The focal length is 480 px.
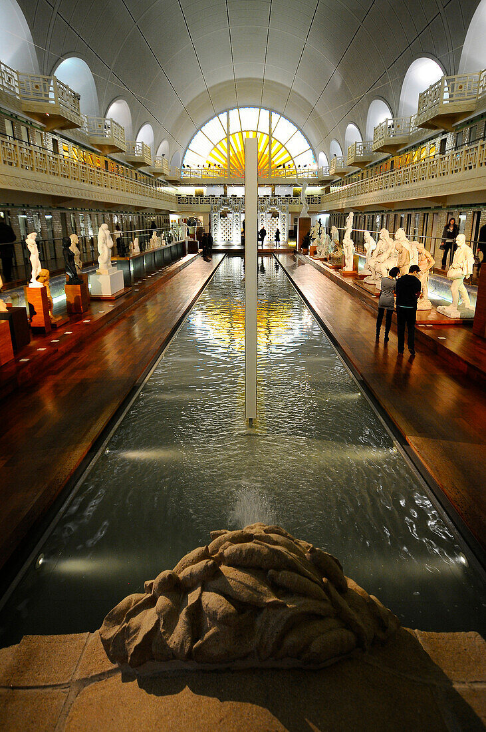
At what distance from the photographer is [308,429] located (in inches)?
219

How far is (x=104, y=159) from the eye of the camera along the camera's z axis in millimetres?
28562

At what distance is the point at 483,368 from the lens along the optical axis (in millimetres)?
6746

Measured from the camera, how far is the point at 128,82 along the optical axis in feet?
94.9

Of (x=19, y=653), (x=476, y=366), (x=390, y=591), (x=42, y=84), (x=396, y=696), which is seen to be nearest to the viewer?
(x=396, y=696)

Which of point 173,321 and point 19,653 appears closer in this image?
point 19,653

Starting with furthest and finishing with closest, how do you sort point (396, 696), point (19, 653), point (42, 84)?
point (42, 84) > point (19, 653) > point (396, 696)

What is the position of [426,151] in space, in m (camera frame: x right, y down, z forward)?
(8.76, -10.23, 23.06)

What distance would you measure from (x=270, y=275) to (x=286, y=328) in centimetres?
1041

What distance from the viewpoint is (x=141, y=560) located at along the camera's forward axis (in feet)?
11.0

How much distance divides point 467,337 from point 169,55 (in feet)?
106

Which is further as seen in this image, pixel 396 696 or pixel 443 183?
pixel 443 183

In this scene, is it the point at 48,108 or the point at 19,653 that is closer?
the point at 19,653

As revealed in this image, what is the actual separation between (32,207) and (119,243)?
456cm

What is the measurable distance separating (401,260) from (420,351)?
2.26 meters

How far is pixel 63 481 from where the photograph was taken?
4176mm

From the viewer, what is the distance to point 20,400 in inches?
245

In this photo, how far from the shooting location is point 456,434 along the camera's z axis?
5.07 m

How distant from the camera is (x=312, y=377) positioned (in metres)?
7.48

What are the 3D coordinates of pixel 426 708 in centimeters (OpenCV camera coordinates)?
(68, 127, 180)

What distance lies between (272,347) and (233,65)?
139ft

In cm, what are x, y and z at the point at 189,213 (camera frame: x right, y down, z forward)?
(-506, -1427, 4538)

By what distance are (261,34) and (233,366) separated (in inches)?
1479
